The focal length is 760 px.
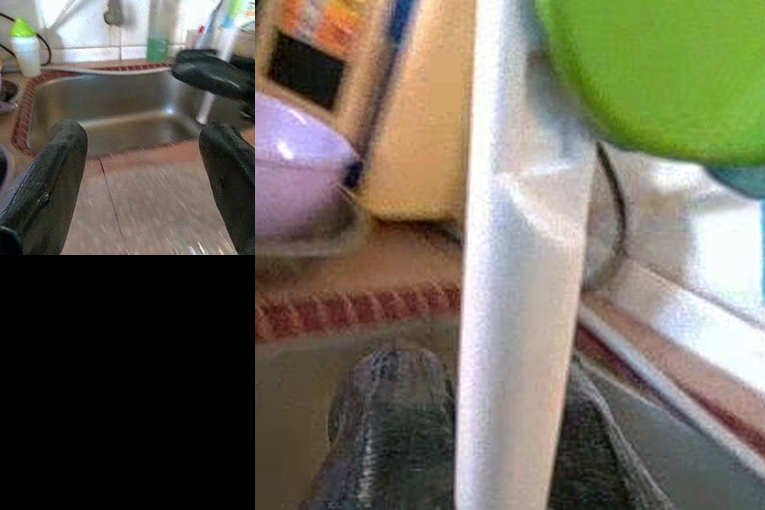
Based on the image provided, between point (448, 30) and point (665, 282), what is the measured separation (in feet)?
0.698

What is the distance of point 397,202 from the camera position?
44.5cm

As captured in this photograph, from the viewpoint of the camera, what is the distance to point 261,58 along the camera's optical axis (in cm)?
46.0

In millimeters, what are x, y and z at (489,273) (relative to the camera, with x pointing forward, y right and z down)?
(55, -2, 1)

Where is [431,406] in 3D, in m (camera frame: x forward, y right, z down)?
(0.072, -0.008, 0.015)

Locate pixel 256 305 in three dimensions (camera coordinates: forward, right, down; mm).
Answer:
(320, -112, 22)

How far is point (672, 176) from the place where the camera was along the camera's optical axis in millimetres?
503

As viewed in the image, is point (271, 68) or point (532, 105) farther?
point (271, 68)

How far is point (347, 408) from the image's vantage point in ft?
0.246

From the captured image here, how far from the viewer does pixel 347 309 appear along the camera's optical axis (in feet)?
1.191

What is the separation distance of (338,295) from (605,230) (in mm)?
215

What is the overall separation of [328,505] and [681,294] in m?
0.457

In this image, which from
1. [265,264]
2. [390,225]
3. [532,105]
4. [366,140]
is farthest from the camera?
[390,225]

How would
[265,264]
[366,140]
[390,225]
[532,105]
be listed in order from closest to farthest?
[532,105], [265,264], [366,140], [390,225]

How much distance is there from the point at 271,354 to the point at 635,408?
0.673 ft

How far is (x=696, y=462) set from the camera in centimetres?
40.2

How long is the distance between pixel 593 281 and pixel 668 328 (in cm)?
5.6

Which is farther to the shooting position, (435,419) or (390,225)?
(390,225)

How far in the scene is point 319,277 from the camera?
0.368 m

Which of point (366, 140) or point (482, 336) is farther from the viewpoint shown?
point (366, 140)

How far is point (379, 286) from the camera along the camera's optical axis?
15.49 inches

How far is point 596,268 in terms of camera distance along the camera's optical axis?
0.515m

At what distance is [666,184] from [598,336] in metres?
0.118
